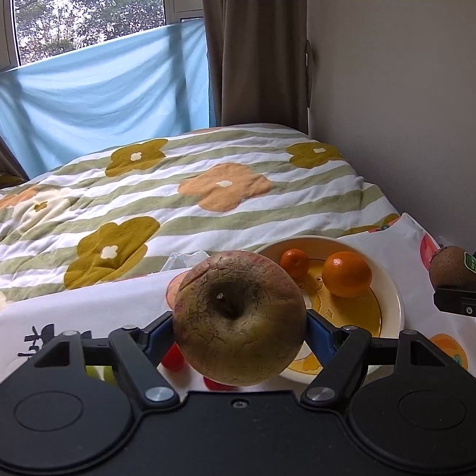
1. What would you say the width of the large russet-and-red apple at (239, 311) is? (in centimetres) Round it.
6cm.
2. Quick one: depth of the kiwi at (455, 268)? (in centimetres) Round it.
15cm.
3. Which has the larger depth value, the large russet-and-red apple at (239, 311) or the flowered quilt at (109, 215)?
The flowered quilt.
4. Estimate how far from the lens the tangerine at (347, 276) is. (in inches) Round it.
12in.
